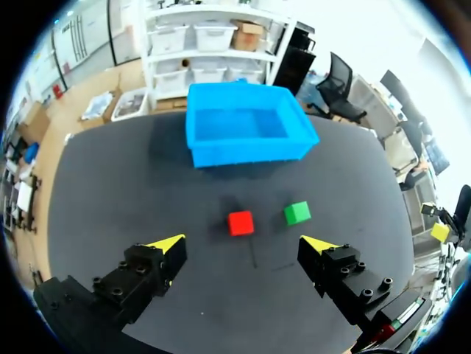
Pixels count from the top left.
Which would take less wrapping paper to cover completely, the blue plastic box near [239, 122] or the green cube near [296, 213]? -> The green cube
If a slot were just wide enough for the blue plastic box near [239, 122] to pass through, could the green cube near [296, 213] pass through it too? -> Yes
